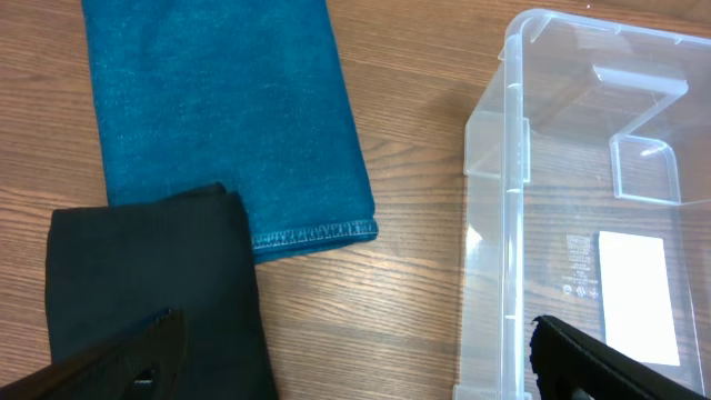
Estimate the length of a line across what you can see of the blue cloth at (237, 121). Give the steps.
Real span ≈ 22.1 cm
Edge pixels: (101, 140), (348, 106)
Span in the image = sqrt((348 - 101)^2 + (140 - 106)^2) = 249 px
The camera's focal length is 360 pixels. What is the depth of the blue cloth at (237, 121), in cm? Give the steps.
Depth = focal length * real span / span in the image = 360 * 22.1 / 249 = 32.0 cm
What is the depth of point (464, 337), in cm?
33.3
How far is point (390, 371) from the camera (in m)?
0.324
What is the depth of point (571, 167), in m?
0.394
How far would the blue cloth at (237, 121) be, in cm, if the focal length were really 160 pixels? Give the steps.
Depth = focal length * real span / span in the image = 160 * 22.1 / 249 = 14.2 cm
